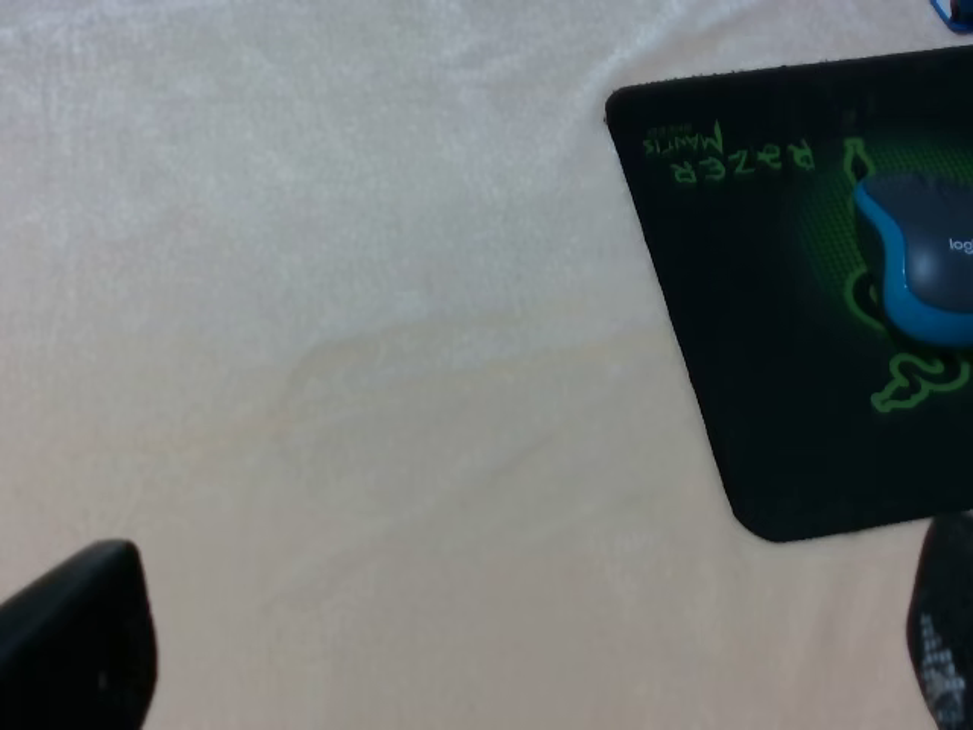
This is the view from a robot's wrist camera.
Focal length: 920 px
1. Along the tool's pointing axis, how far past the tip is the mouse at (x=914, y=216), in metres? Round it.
That'd be 0.29 m.
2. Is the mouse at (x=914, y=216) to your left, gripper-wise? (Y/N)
N
